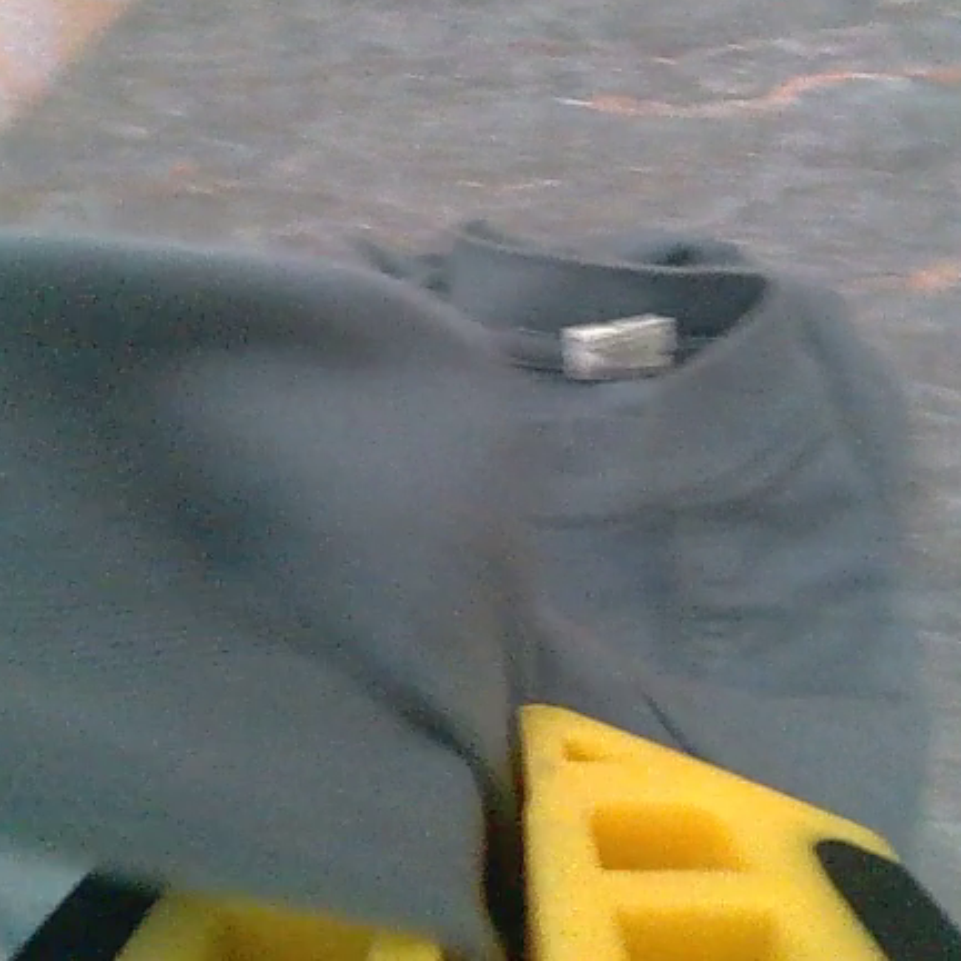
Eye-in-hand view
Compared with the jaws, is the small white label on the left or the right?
right

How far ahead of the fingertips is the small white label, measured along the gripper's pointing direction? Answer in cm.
17.1

